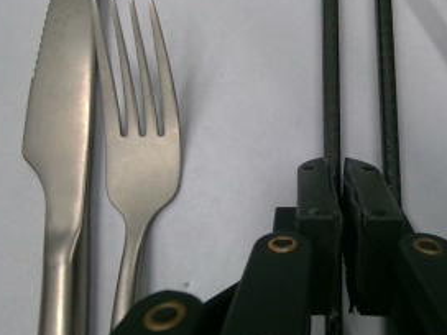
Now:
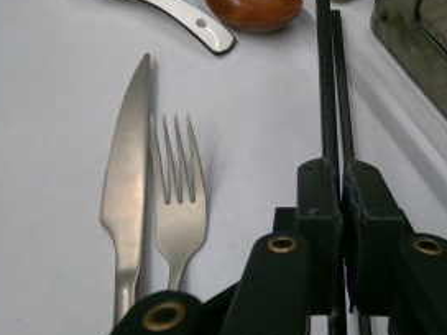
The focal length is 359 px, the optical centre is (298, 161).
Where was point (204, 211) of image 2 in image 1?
[177, 149]
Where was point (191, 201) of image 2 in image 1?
[158, 134]
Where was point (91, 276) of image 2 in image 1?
[10, 234]
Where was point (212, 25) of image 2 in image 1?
out of view
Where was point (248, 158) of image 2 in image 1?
[243, 77]
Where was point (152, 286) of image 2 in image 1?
[99, 252]
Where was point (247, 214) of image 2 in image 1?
[239, 157]
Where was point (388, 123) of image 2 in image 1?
[443, 41]
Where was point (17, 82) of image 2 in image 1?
out of view
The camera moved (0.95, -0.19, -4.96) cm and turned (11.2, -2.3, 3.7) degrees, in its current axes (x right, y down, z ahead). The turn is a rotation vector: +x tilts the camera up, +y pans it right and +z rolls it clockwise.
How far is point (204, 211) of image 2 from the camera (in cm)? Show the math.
In image 1: (177, 149)
Lens distortion: small
Without the rotation = (177, 149) rotated by (-11.2, 2.3, -3.7) degrees = (193, 227)
Parallax in y = 227 - 211 = 16 px
Pixels from centre = 227 - 161 = 66 px
Depth = (focal length * move down - pixels from centre * move ahead) / parallax = (359 * (-0.19) - 66 * (-4.96)) / 16 = (-68.21 - (-327.36)) / 16 = 259.15 / 16 = 16.2 cm
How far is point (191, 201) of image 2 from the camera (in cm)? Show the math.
In image 1: (158, 134)
Lens distortion: small
Without the rotation = (158, 134) rotated by (-11.2, 2.3, -3.7) degrees = (174, 213)
Parallax in x = 174 - 191 = -17 px
Pixels from centre = 174 - 298 = -124 px
Depth = (focal length * move right - pixels from centre * move ahead) / parallax = (359 * 0.95 - (-124) * (-4.96)) / (-17) = (341.05 - 615.04) / (-17) = -273.99 / (-17) = 16.1 cm
